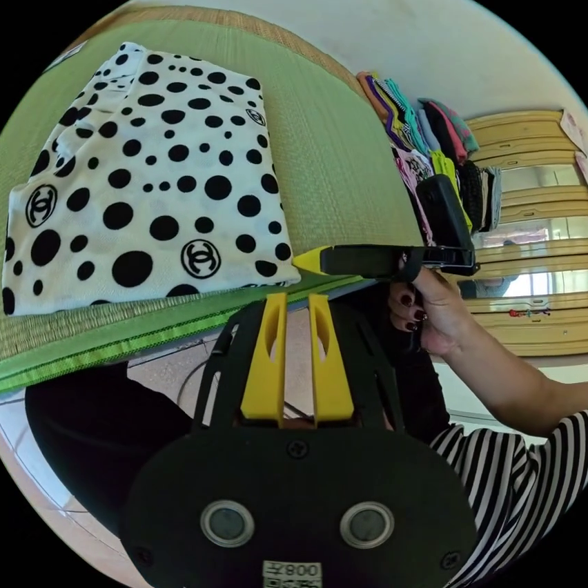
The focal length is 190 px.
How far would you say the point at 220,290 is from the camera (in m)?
0.237

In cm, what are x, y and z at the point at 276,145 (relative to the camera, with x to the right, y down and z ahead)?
(-3.9, -32.2, 35.0)

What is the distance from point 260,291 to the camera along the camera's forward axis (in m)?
0.293

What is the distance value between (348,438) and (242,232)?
10.81 inches

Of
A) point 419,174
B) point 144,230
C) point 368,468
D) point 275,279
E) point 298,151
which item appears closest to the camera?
point 368,468

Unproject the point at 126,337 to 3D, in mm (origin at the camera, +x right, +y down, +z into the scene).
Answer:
(-204, 50, 179)

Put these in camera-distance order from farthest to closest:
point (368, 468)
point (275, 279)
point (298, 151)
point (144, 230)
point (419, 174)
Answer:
point (419, 174), point (298, 151), point (275, 279), point (144, 230), point (368, 468)

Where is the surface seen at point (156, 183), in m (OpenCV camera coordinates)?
(-0.185, -0.150, 0.198)

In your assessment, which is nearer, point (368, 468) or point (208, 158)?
point (368, 468)

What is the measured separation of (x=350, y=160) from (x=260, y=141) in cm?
39.7

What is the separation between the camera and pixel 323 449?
0.147 ft

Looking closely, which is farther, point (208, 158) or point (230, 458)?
point (208, 158)

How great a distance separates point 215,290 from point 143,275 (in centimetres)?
9.0

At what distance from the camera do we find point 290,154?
1.226 ft

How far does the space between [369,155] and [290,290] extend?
738 mm

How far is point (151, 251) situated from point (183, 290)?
6.3cm

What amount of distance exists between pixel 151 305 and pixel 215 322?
0.294 feet

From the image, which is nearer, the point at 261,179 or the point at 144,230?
the point at 144,230

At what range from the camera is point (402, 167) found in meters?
0.913

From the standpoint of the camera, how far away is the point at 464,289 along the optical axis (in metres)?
1.719

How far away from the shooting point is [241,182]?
0.272 meters

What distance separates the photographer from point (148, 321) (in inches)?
7.80

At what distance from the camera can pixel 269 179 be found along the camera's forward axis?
301 mm
